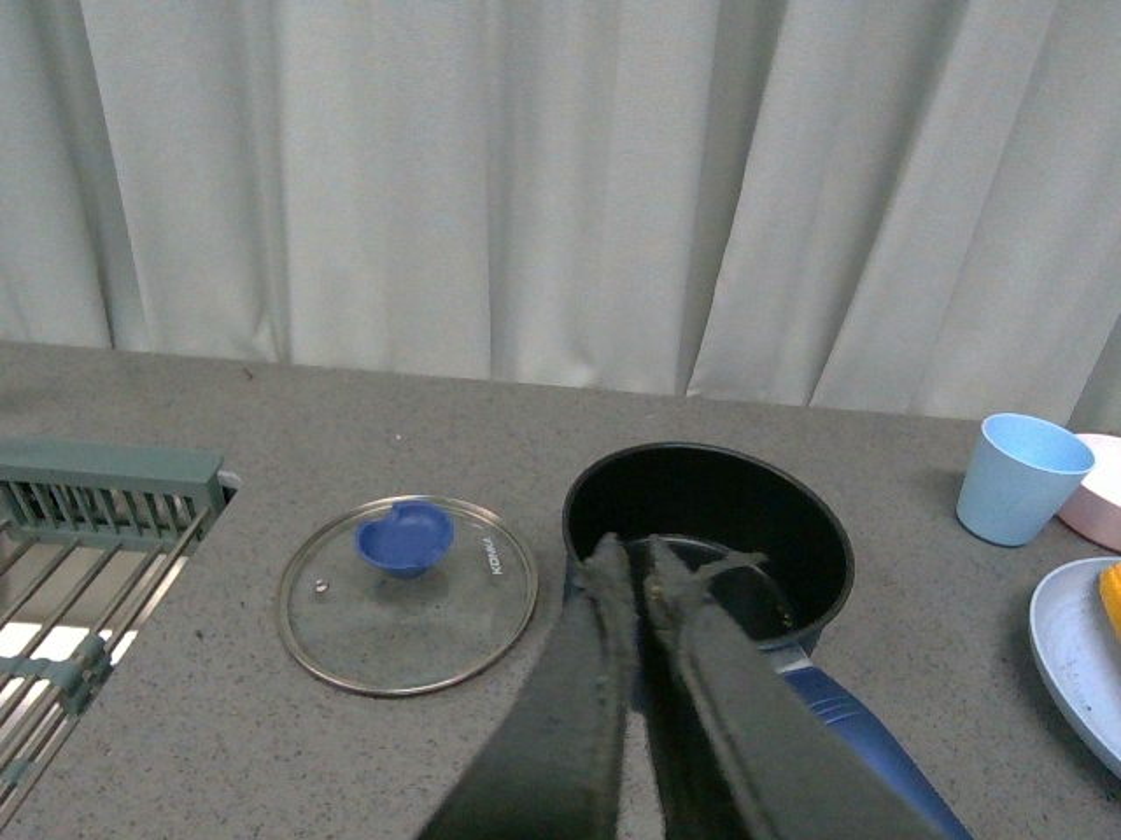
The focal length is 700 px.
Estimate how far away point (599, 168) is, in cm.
60.1
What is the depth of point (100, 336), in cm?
72.6
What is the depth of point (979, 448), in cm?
54.5
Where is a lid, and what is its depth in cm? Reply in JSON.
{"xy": [391, 613], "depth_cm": 45.8}
